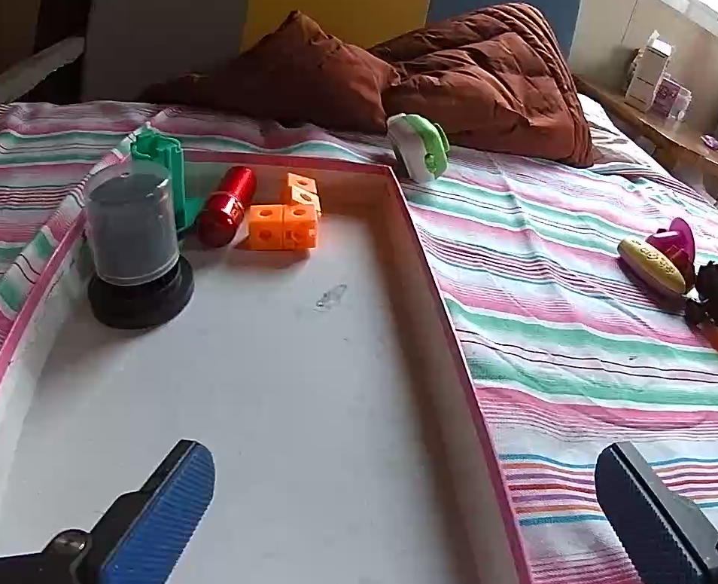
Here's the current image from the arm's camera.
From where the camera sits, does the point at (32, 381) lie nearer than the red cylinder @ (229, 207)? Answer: Yes.
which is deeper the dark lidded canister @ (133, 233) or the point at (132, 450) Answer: The dark lidded canister @ (133, 233).
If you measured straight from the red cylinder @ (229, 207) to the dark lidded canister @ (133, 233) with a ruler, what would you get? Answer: 78 millimeters.
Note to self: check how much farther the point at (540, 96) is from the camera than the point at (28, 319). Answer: 365 millimeters.
